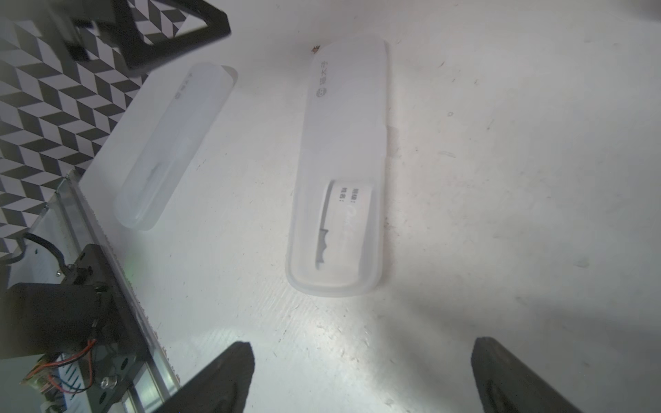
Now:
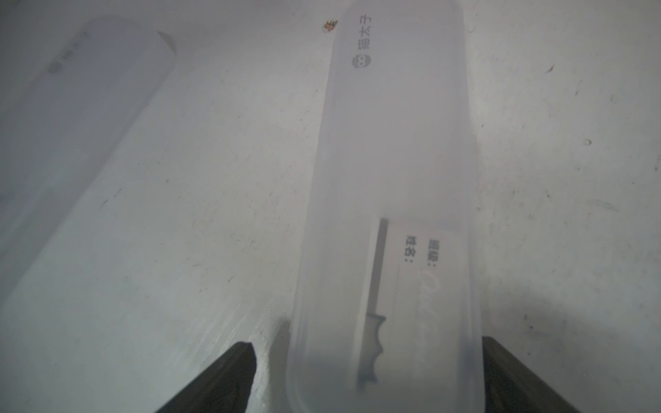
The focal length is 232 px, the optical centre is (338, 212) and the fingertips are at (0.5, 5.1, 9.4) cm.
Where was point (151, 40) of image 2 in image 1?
[222, 74]
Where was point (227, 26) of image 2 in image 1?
[262, 58]
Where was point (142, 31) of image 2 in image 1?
[218, 69]
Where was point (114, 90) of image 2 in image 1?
[201, 106]
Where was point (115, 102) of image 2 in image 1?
[202, 112]
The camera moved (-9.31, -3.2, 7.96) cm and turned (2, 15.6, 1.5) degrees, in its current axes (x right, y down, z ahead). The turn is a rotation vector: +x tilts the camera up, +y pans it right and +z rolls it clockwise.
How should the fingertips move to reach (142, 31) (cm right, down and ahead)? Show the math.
Same point in image 1: (218, 69)
Lens distortion: small, but non-square pixels can throw off triangulation
Depth ≈ 18.1 cm
Right of the camera ≈ -15.4 cm
Down from the camera ≈ -13.2 cm
From the fingertips = (right, down, depth) - fingertips = (-15.4, -13.2, 18.1) - (0.5, 5.1, 9.4) = (-15.9, -18.3, 8.7) cm
Between the fingers? no
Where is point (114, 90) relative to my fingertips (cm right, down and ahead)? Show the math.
Same point in image 1: (201, 106)
Lens distortion: small, but non-square pixels can throw off triangulation
Depth ≈ 16.8 cm
Right of the camera ≈ -16.4 cm
Down from the camera ≈ -8.2 cm
From the fingertips = (right, down, depth) - fingertips = (-16.4, -8.2, 16.8) - (0.5, 5.1, 9.4) = (-16.9, -13.3, 7.4) cm
Between the fingers? no
